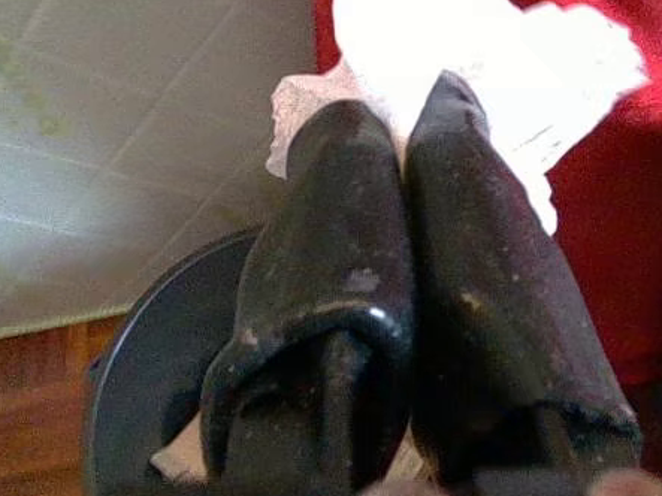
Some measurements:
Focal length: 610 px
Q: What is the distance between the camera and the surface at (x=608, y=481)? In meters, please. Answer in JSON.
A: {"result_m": 0.061}
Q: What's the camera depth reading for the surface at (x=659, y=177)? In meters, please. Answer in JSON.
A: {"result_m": 0.368}
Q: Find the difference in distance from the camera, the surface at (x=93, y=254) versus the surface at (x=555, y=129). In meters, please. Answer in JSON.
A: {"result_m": 0.545}
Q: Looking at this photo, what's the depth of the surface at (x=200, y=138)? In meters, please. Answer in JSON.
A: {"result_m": 0.527}
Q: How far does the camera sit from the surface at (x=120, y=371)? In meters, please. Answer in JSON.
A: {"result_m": 0.498}
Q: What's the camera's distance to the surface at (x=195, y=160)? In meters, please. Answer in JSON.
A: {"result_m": 0.554}
